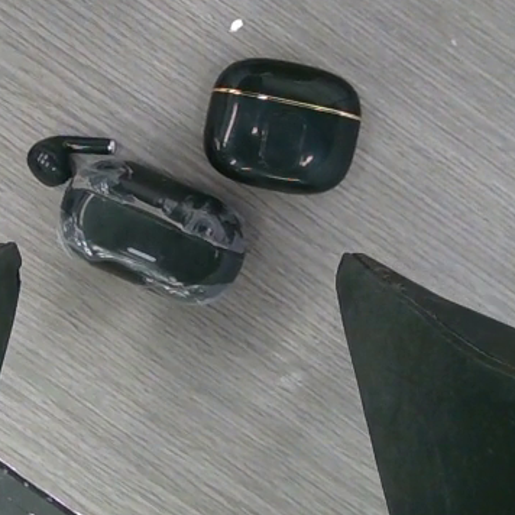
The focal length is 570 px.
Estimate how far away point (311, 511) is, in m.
0.219
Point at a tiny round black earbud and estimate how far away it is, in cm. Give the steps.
Position in the image: (49, 156)
Opposite edges: (32, 171), (101, 137)
Size in pixels = √((101 - 32)² + (171 - 137)²) = 77 px
Physical size ≈ 2.8 cm
Distance = focal length · physical size / size in pixels = 570 · 2.8 / 77 = 20.7 cm
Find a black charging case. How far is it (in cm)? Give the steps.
Position in the image: (281, 129)
Opposite edges: (209, 111), (356, 141)
Size in pixels = √((356 - 209)² + (141 - 111)²) = 150 px
Physical size ≈ 5.1 cm
Distance = focal length · physical size / size in pixels = 570 · 5.1 / 150 = 19.4 cm
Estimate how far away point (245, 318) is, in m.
0.216
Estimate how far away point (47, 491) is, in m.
0.219
